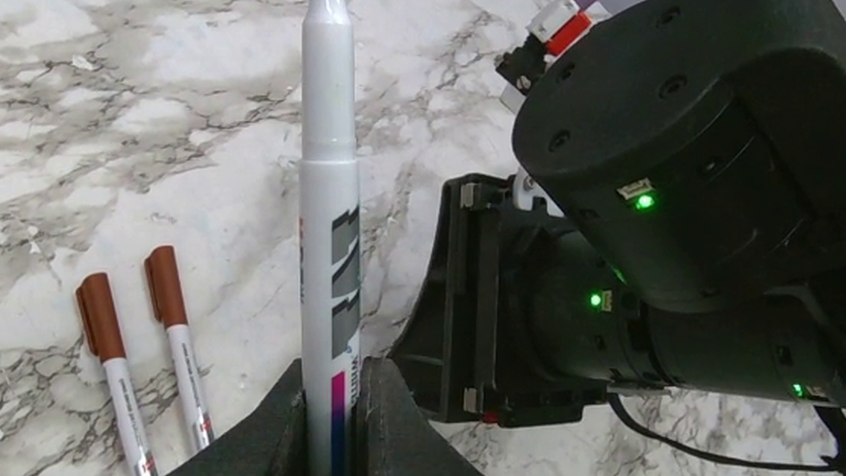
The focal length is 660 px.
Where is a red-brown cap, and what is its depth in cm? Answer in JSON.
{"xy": [91, 294], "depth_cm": 29.0}
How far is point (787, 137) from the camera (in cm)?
13.8
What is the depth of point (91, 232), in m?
0.315
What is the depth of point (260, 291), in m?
0.339
